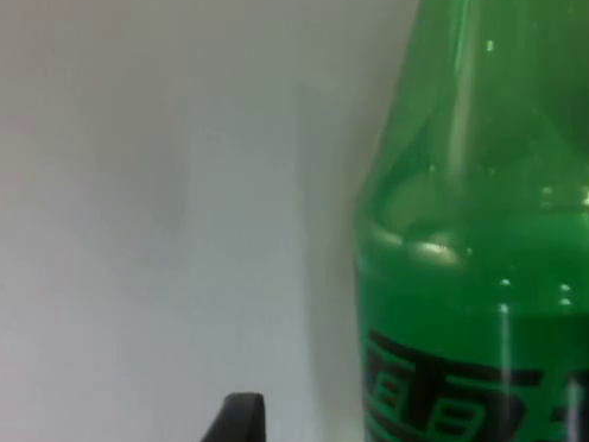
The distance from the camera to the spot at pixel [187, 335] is 17 cm.
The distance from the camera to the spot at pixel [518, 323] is 11 cm.
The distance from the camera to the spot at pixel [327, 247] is 17 cm.
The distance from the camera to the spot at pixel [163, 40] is 15 cm.
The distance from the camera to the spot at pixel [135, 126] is 16 cm.
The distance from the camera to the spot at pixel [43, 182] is 16 cm.
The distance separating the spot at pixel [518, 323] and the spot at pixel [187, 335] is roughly 8 cm.
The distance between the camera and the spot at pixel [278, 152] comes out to 16 cm.
